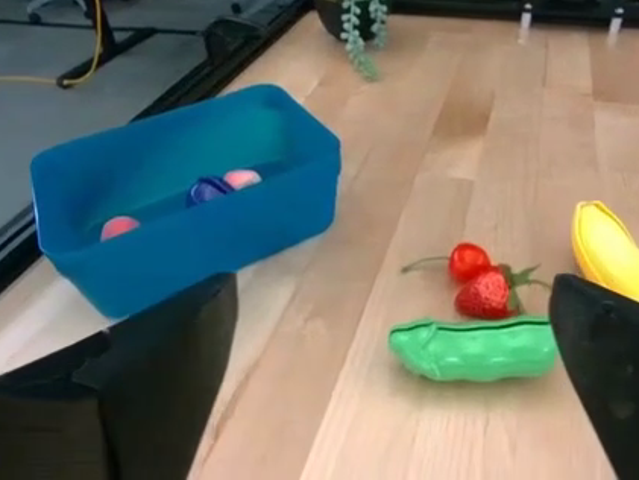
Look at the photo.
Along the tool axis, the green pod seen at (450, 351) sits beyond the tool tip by 108 mm.
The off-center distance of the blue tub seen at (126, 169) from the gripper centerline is 183 mm to the left.
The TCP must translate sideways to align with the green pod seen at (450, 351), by 38 mm to the right.
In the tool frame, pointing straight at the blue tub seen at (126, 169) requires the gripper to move down.
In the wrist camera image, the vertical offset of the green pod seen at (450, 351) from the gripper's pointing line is 92 mm down.
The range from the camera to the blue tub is 375 mm.
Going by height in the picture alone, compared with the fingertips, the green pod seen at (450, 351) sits lower.
